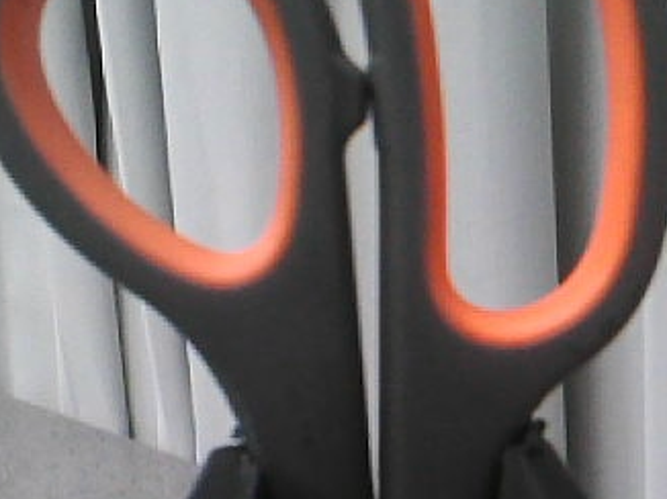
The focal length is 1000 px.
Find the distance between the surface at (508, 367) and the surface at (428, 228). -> 0.02 meters
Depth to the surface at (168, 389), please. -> 0.68 meters
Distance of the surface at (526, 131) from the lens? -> 0.45 meters
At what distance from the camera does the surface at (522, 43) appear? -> 0.45 meters
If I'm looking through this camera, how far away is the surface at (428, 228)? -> 0.11 meters
